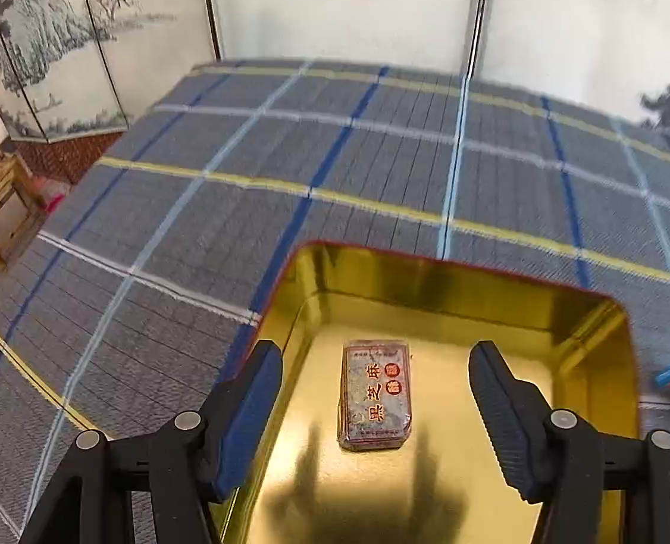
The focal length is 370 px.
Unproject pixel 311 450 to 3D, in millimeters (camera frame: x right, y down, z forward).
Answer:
(-14, 89, 169)

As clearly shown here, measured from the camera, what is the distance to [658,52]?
1.097ft

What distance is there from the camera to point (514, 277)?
0.533ft

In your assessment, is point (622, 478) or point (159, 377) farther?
point (159, 377)

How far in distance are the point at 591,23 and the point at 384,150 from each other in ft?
1.48

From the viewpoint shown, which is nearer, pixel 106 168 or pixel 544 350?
pixel 544 350

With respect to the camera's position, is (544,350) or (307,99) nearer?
(544,350)

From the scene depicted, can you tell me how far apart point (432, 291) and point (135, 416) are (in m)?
0.18

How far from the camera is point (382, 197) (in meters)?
0.27

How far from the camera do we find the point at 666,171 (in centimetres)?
28.6

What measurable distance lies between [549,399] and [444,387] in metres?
0.06

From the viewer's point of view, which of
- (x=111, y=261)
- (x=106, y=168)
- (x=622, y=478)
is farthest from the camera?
(x=106, y=168)

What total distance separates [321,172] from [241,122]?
12.9 centimetres

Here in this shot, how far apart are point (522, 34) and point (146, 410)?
0.66 meters

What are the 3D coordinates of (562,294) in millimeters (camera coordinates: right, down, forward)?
(114, 13, 160)

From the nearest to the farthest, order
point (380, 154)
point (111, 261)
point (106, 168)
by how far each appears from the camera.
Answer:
point (111, 261), point (380, 154), point (106, 168)

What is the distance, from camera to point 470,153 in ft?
0.98

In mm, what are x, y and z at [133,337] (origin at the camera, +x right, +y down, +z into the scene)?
(-132, 43, 210)

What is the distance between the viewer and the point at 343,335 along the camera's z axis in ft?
0.67

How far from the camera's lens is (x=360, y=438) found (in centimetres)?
15.0

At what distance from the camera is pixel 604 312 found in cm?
15.3

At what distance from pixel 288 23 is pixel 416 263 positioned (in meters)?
0.59

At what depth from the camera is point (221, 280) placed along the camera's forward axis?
0.764 ft
